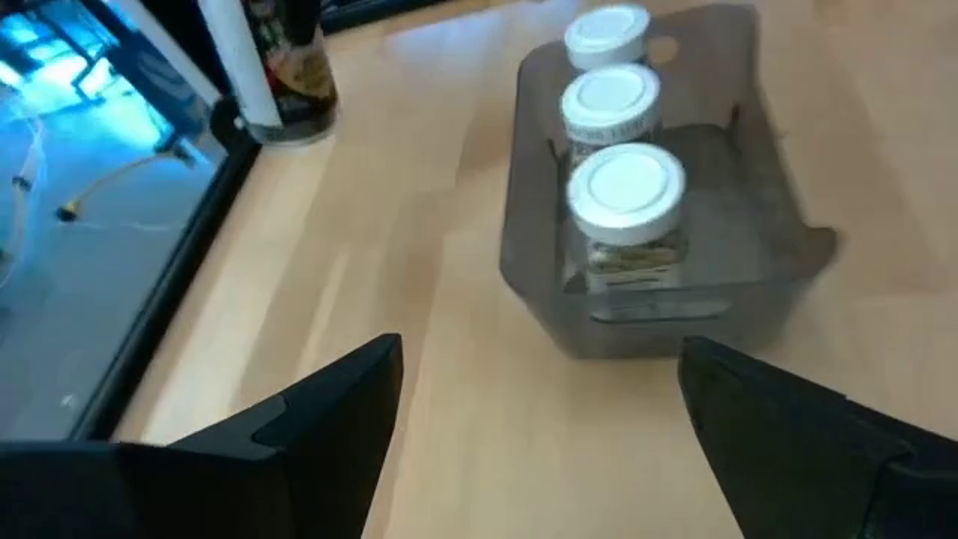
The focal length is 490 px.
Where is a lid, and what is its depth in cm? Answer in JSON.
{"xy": [626, 184], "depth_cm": 19.2}
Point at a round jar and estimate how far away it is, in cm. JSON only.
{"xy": [609, 98], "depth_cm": 22.3}
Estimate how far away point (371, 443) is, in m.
0.087
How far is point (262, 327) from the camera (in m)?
0.371
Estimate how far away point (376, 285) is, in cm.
35.9
